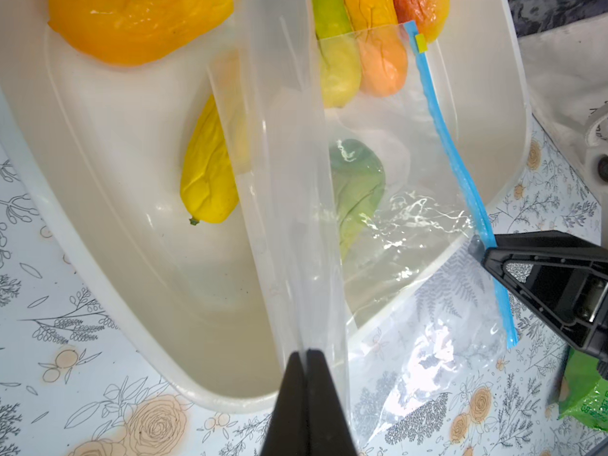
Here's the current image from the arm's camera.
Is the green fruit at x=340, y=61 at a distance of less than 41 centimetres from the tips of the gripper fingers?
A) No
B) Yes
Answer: B
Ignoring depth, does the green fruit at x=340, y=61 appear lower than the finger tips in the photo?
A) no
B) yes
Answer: A
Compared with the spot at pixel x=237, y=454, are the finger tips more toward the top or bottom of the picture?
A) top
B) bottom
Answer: A
